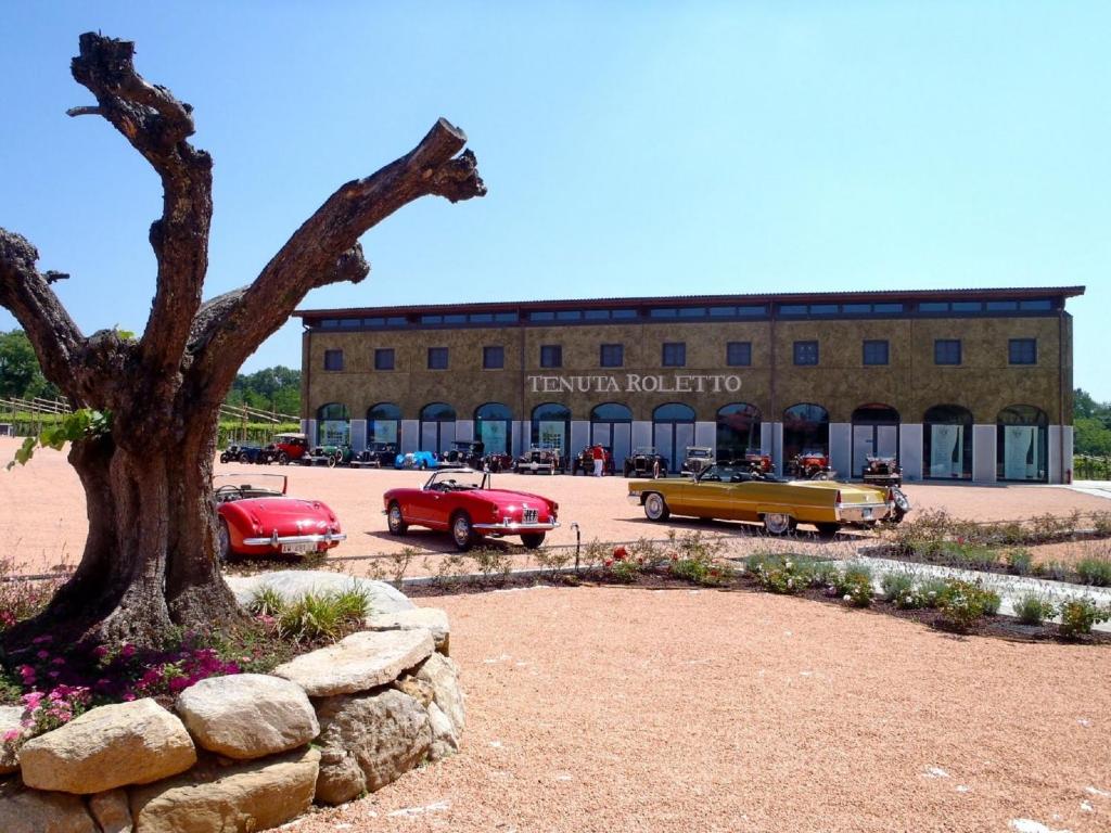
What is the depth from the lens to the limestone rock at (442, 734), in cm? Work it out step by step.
Edge pixels: (431, 702), (436, 760)
Actual size parallel to the image plane ≈ 29.8 cm
Size in the image = sqrt((436 - 431)^2 + (760 - 702)^2) = 58 px
Focal length ≈ 890 px
Distance = focal length * actual size / size in the image = 890 * 29.8 / 58 = 457.3 cm
